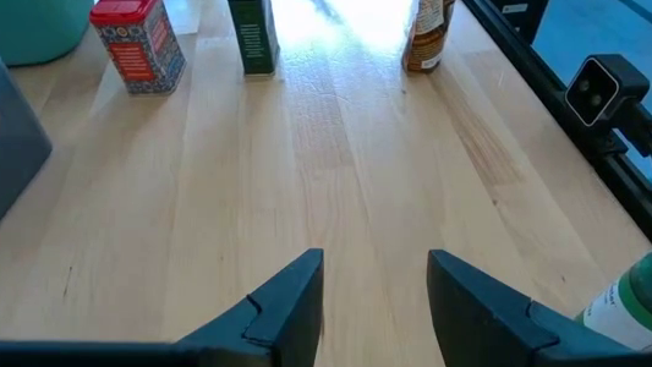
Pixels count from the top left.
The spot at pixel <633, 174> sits 29.8 cm from the camera.
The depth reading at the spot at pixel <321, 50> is 43.8 cm.
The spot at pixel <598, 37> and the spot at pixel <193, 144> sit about 225.9 cm from each other.
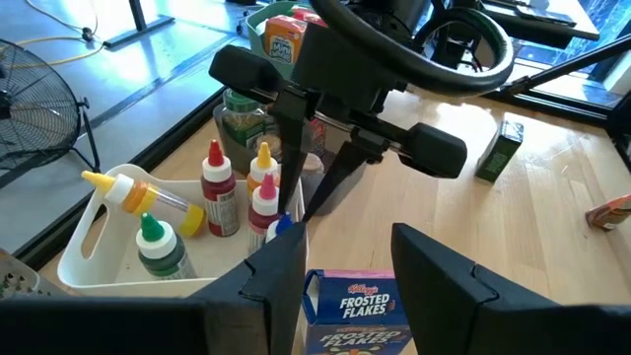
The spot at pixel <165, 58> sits 240.6 cm from the camera.
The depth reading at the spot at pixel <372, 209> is 43.0 cm.
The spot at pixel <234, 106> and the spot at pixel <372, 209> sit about 22.1 cm from each other.
